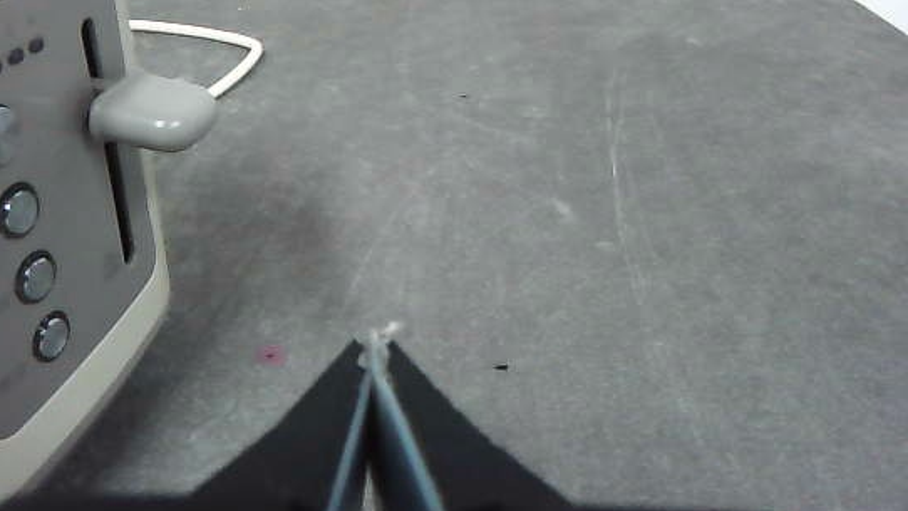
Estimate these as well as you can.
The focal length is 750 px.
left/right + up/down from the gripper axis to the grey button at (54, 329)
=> 90 millimetres left; 33 millimetres down
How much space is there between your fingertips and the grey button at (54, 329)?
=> roughly 117 millimetres
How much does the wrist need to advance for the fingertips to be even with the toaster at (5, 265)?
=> roughly 52 millimetres
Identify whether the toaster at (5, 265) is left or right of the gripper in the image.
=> left
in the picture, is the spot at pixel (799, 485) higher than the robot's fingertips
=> no
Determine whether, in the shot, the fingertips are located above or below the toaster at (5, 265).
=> below
